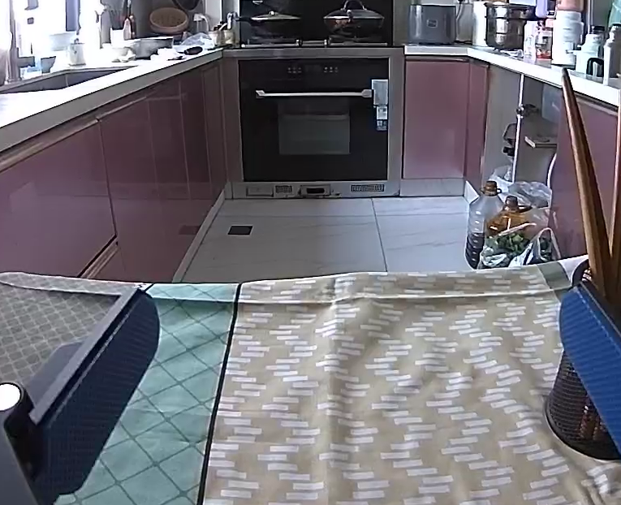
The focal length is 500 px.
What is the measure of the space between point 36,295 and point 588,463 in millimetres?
436

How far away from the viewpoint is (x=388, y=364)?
0.338 m

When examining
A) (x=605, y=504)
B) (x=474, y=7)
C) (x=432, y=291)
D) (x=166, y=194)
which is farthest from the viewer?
(x=474, y=7)

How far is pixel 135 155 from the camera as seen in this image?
4.375 ft

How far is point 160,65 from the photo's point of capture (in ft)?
5.042

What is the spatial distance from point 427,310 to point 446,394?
0.095 meters

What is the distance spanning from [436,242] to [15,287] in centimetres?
185.8

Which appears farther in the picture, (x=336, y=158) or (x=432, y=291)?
(x=336, y=158)

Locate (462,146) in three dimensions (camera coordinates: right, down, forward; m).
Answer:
(0.774, -0.528, 2.427)

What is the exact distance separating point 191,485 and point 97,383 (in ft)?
0.617

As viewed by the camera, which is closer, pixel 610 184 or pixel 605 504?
pixel 605 504

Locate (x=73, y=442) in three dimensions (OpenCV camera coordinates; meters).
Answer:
(-0.042, 0.036, 0.079)

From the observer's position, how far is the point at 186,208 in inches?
73.98

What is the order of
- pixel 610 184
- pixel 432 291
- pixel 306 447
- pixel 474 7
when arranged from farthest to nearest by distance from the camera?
pixel 474 7, pixel 610 184, pixel 432 291, pixel 306 447

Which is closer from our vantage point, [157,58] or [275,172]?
[157,58]

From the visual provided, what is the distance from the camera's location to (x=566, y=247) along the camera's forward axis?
53.84 inches

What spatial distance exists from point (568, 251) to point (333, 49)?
146.0 centimetres

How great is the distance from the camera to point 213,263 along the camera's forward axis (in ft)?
6.450

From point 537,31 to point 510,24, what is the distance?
0.244 metres

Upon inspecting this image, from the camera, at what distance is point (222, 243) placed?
2.121 meters

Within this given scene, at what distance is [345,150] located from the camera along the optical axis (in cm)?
245.4

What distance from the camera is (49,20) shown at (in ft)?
6.037

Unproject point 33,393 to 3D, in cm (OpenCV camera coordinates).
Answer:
(-5.0, 2.8, 7.9)
